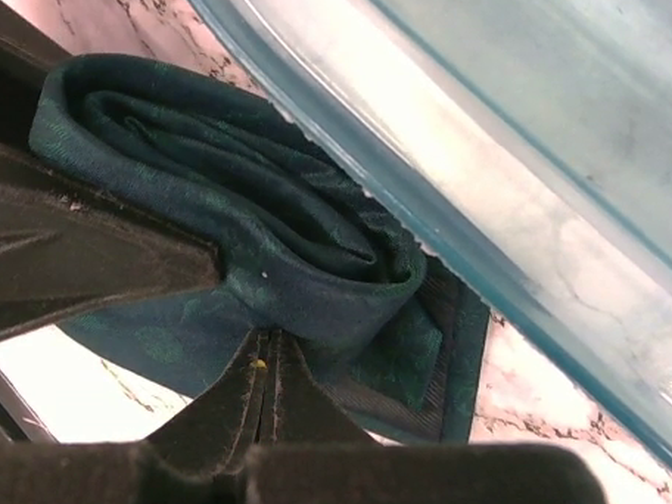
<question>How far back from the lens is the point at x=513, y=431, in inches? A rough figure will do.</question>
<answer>6 in</answer>
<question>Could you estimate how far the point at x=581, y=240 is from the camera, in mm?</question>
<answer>134 mm</answer>
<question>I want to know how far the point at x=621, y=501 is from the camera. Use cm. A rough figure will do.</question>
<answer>15 cm</answer>
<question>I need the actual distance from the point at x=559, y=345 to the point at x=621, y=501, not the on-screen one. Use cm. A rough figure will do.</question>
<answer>5 cm</answer>
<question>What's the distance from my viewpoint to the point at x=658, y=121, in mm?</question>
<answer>120 mm</answer>
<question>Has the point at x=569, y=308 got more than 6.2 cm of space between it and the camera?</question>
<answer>yes</answer>
